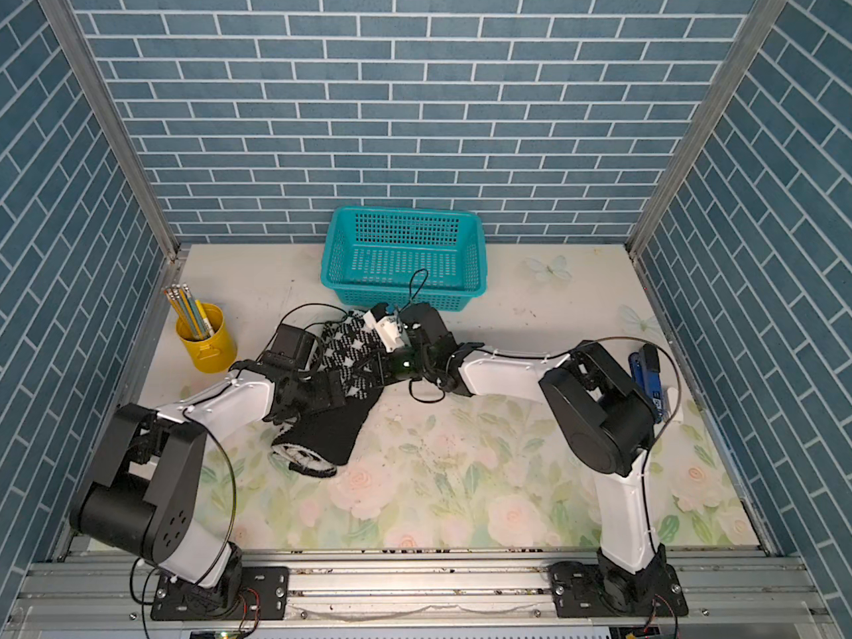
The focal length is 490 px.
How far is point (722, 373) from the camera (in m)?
0.96
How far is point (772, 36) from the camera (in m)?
0.84
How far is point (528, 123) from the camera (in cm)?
100.8
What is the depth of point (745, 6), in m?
0.84
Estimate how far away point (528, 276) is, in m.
1.19
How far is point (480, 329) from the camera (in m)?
1.07
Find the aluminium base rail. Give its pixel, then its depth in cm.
(331, 590), 76.6 cm
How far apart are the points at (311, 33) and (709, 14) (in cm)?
70.0
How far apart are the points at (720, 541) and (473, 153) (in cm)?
84.3
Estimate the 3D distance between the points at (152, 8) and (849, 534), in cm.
136.3
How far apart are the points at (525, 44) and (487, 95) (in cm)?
11.4
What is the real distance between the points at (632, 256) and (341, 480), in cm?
92.8
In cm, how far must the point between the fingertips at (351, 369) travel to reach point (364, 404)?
7.0
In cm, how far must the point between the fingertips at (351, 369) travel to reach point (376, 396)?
7.1
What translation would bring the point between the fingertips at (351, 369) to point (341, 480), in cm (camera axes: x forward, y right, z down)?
-7.2, -1.4, 18.5
